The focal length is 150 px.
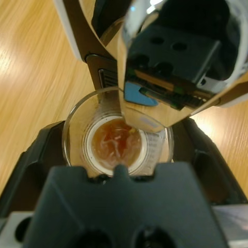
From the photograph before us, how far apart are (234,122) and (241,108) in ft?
0.08

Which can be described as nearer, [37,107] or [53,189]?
[53,189]

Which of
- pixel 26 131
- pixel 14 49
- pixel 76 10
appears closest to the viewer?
pixel 76 10

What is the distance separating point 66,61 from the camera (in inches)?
8.70

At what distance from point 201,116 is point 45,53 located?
0.24 metres

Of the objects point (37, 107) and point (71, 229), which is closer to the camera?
point (71, 229)

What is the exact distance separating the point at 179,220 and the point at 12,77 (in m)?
0.26

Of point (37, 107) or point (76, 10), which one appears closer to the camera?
point (76, 10)

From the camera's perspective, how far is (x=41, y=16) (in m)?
0.23

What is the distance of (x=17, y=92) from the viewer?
0.20m

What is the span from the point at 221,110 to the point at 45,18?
29.1 cm

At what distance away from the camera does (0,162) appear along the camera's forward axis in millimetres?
185

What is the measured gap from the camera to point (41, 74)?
0.21m

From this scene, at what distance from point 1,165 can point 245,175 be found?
0.32 m

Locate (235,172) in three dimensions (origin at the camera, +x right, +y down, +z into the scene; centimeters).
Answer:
(15.0, 6.6, 21.0)

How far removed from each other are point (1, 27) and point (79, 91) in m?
0.16

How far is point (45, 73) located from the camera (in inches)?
8.44

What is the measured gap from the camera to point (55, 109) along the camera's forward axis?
0.674 ft

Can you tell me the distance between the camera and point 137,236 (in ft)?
0.12

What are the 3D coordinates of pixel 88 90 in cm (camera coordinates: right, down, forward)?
(-5.0, -4.7, 21.5)

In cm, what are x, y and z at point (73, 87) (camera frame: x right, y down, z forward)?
(-7.1, -5.1, 21.4)

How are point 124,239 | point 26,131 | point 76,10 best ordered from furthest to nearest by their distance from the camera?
point 26,131 → point 76,10 → point 124,239

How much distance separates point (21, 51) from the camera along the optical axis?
218 millimetres
